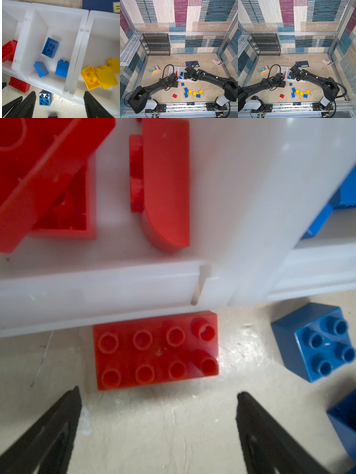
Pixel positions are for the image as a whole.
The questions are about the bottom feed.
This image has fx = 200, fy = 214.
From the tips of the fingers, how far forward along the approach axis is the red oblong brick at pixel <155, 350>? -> Counting only the direction the gripper points, the red oblong brick at pixel <155, 350> is ahead of the jaw tips by 1.9 centimetres.
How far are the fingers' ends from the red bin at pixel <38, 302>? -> The separation between the fingertips and the red bin at pixel <38, 302> measures 6.7 centimetres.
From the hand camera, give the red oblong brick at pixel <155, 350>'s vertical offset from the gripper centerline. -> From the hand camera's perspective, the red oblong brick at pixel <155, 350> is offset from the gripper centerline by 1.5 centimetres up.
